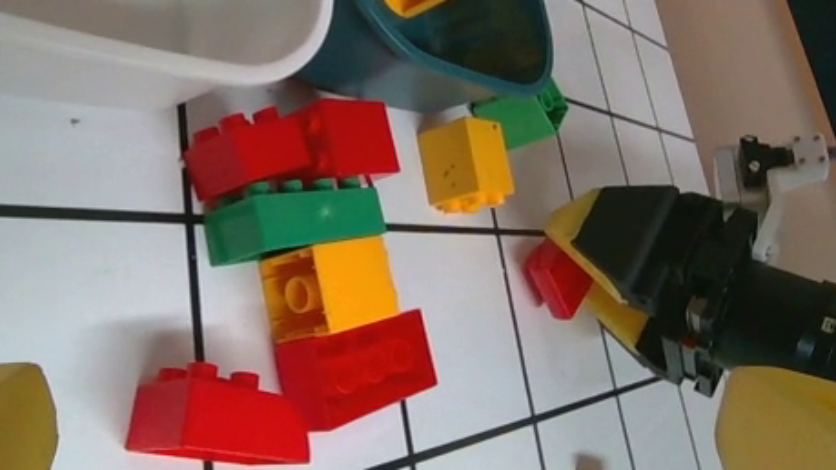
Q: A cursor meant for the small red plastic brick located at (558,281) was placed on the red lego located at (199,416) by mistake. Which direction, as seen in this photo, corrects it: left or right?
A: Right.
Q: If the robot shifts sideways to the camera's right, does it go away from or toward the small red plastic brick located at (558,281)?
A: Toward.
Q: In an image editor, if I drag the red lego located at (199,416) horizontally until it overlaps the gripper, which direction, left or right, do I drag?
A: Right.
